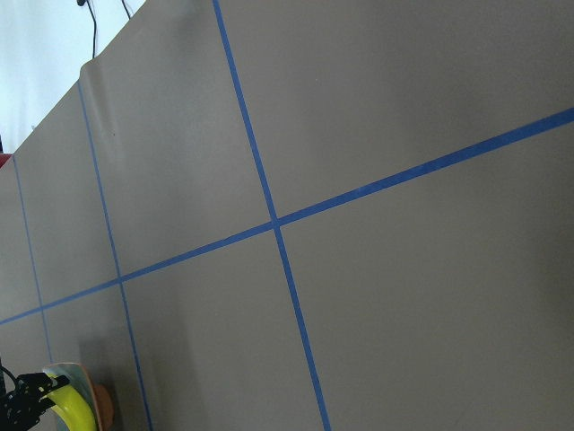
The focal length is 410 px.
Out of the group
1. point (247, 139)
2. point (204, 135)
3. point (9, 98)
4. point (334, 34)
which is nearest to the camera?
point (334, 34)

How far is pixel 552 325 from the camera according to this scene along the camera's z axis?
332 mm

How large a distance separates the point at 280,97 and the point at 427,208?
0.720 ft

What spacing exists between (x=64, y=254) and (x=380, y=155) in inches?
30.68

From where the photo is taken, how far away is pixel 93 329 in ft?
2.77

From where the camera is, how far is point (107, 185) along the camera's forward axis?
30.25 inches

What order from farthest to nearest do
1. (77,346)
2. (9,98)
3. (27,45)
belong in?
(9,98) > (27,45) > (77,346)

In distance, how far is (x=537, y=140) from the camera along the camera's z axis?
1.081ft

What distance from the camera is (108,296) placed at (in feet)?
2.61

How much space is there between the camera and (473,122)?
0.36 m

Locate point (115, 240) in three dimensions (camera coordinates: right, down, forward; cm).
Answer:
(-31.8, 4.8, 76.4)

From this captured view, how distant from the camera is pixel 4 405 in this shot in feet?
2.35

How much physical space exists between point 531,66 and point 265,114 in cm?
28.5

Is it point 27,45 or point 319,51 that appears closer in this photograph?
point 319,51

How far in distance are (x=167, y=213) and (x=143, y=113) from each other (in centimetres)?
17.1

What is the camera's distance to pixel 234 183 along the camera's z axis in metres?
0.55

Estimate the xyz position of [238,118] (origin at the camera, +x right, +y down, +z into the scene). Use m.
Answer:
(-0.064, -0.125, 0.540)

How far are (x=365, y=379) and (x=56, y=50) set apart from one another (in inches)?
45.04

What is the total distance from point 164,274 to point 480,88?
0.53m

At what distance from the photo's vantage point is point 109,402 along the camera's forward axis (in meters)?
0.81

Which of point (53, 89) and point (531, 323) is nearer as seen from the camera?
point (531, 323)

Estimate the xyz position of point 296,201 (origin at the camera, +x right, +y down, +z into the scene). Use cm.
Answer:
(1.1, -1.5, 49.0)

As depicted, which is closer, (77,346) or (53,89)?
(77,346)
